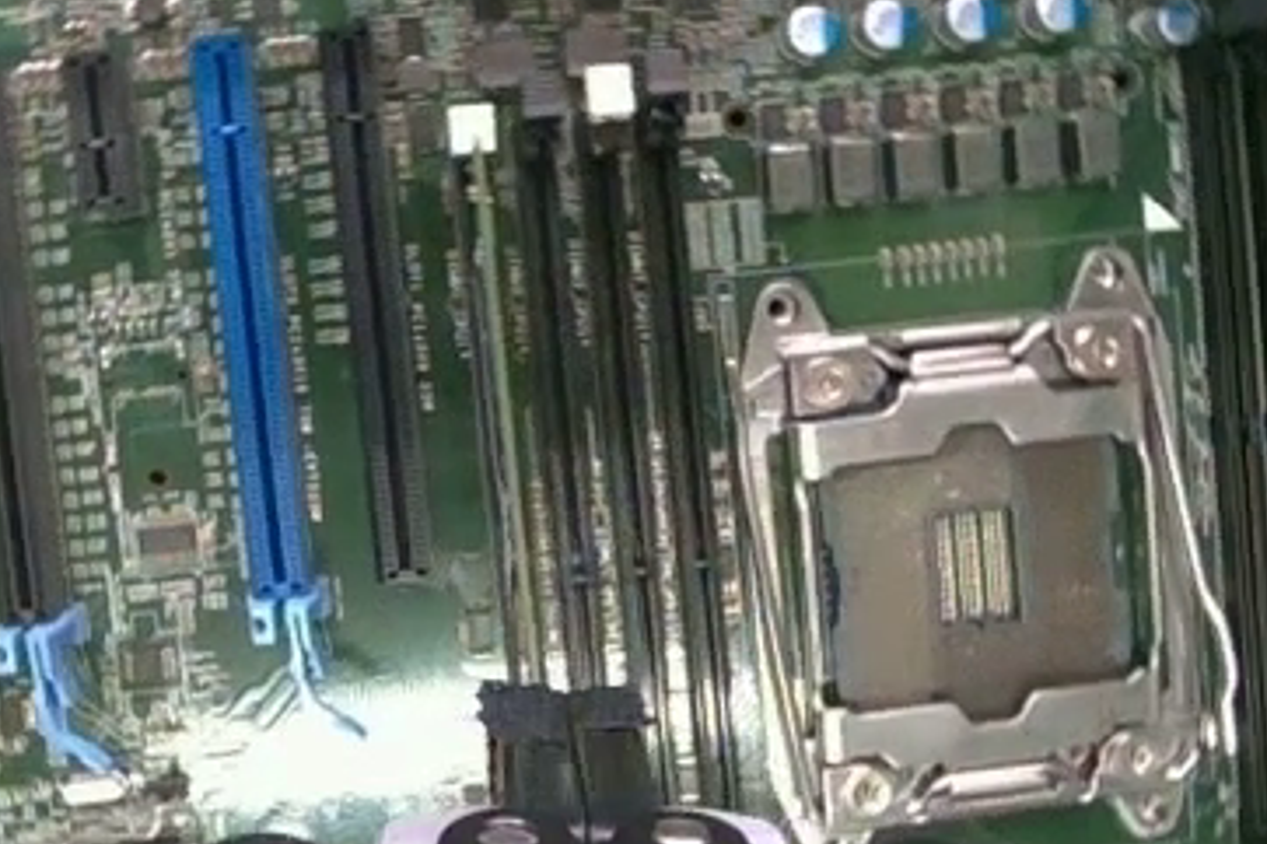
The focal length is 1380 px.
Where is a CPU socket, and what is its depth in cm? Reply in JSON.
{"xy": [974, 569], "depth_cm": 23.4}
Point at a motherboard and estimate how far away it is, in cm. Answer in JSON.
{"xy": [250, 288], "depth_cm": 22.5}
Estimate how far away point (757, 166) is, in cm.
23.2
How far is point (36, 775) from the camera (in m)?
0.233
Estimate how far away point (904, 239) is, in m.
0.234
